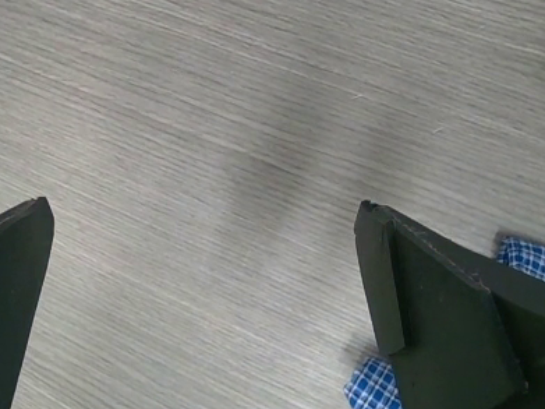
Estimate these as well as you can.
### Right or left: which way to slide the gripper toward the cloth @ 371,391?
Hmm, right.

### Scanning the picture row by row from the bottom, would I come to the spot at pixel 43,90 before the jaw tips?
No.

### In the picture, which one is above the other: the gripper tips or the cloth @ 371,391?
In the picture, the gripper tips are above the cloth @ 371,391.

